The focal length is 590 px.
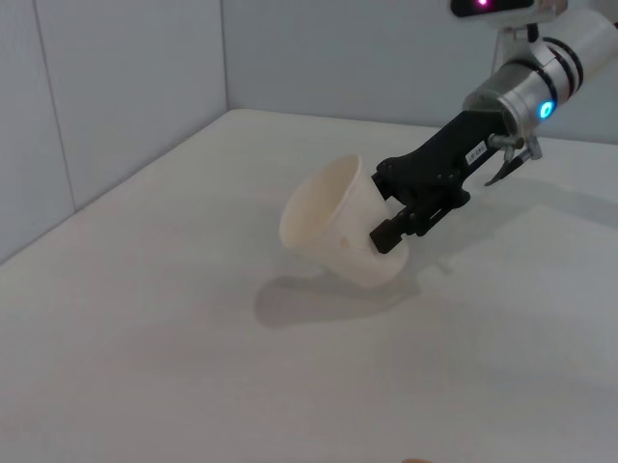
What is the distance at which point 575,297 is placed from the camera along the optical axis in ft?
1.626

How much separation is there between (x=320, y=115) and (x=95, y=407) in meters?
0.635

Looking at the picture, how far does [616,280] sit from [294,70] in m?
0.547

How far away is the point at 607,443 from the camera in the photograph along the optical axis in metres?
0.358

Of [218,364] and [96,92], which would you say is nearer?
[218,364]

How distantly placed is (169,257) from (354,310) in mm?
181

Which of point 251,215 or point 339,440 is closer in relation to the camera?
point 339,440

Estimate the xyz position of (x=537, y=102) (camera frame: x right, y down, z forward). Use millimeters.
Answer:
(178, -100, 449)

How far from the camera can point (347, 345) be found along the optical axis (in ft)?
1.421

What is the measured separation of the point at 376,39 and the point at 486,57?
0.500 feet

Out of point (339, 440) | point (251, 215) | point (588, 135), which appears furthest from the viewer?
point (588, 135)

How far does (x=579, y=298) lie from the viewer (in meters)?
0.494

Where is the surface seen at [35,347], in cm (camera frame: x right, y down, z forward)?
(-19.1, 8.2, 42.5)

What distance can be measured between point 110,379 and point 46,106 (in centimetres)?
28.9

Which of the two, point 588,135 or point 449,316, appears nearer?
point 449,316

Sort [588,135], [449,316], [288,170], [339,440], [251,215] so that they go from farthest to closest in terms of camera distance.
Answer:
[588,135] → [288,170] → [251,215] → [449,316] → [339,440]

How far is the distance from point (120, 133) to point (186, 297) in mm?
275

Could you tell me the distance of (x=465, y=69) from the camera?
822 millimetres

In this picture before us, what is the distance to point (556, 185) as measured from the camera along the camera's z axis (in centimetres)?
70.0

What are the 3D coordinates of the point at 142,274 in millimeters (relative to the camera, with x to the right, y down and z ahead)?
(-139, 35, 512)

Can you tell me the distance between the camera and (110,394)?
15.17 inches

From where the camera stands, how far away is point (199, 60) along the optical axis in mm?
827

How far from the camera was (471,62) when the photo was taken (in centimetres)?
81.4
